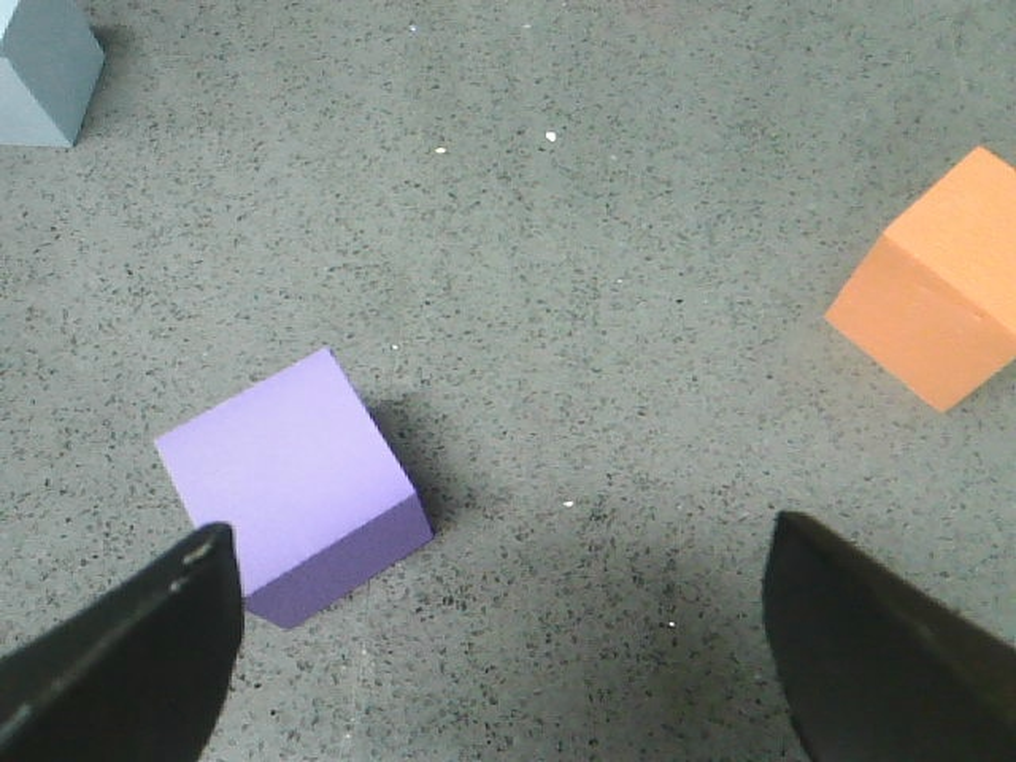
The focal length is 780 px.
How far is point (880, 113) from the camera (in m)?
0.381
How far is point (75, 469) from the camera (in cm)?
30.4
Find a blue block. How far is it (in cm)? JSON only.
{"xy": [51, 54], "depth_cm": 35.2}
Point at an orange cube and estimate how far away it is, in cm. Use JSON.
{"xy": [926, 305], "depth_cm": 28.3}
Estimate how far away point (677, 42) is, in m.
0.402
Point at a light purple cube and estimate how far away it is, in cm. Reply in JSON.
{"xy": [291, 461], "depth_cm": 24.3}
